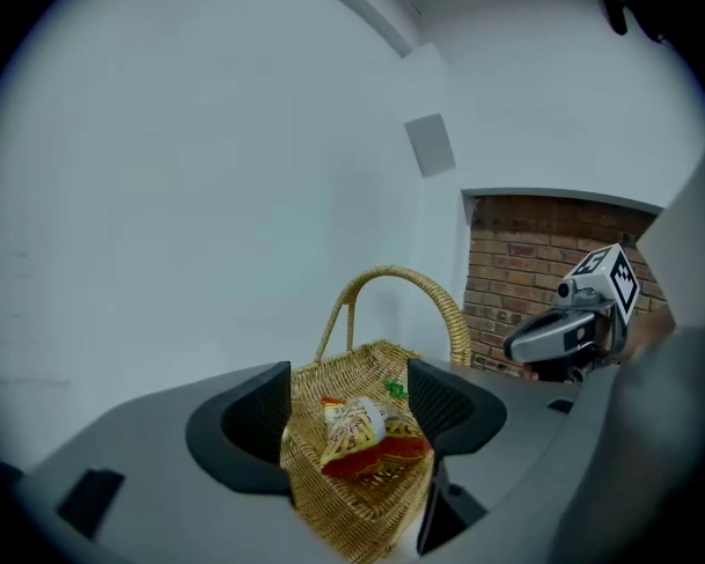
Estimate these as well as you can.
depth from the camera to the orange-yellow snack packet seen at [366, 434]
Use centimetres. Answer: Roughly 9.7cm.
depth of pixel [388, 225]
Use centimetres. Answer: Roughly 51.8cm.
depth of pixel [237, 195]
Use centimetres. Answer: Roughly 23.1cm.
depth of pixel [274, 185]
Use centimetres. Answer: Roughly 27.1cm.
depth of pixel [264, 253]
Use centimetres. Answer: Roughly 28.2cm.
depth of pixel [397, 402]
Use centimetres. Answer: Roughly 17.8cm.
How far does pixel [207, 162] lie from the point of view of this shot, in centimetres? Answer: Roughly 18.5cm.
